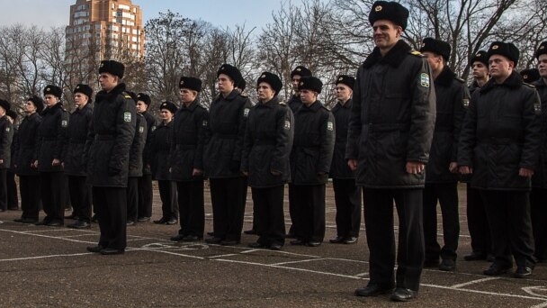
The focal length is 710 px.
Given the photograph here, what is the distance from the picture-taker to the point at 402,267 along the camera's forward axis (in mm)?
6152

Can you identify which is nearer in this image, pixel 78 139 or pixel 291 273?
pixel 291 273

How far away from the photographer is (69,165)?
35.4 ft

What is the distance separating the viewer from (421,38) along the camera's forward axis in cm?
3965

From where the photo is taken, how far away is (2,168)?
49.1 feet

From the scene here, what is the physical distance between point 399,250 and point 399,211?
335 millimetres

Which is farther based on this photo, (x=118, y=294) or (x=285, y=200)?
(x=285, y=200)

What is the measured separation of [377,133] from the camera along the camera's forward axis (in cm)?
630

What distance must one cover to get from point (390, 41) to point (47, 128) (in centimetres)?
841

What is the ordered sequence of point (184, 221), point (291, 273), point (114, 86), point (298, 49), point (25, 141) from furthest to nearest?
point (298, 49) > point (25, 141) > point (184, 221) > point (114, 86) > point (291, 273)

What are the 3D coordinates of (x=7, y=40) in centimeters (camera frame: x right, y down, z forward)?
(-2336, -991, 6006)

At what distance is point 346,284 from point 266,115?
349 centimetres

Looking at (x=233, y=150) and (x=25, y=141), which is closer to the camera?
(x=233, y=150)

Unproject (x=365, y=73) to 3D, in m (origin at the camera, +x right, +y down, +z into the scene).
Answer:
(0.82, -0.73, 6.49)

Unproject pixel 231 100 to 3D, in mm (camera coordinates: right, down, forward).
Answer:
(-608, -774, 10207)

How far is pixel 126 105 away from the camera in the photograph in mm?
8545

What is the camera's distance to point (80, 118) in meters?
11.7

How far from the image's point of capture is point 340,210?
10.7 meters

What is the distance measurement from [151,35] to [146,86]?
3583mm

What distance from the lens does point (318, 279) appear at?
273 inches

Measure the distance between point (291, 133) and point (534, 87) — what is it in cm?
305

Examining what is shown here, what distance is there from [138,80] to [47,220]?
3465cm

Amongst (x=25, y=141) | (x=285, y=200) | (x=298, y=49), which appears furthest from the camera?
(x=298, y=49)
